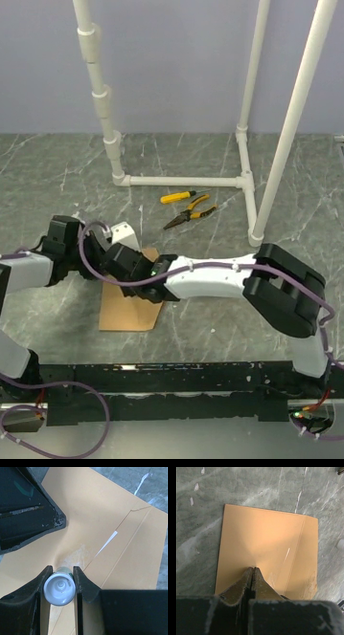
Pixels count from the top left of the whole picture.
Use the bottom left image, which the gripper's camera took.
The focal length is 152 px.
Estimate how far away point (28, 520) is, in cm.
11.6
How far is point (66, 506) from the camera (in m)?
0.16
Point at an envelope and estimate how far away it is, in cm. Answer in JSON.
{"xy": [132, 555], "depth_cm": 16.3}
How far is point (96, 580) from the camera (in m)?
0.17
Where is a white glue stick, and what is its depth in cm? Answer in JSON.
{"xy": [59, 589], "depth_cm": 10.9}
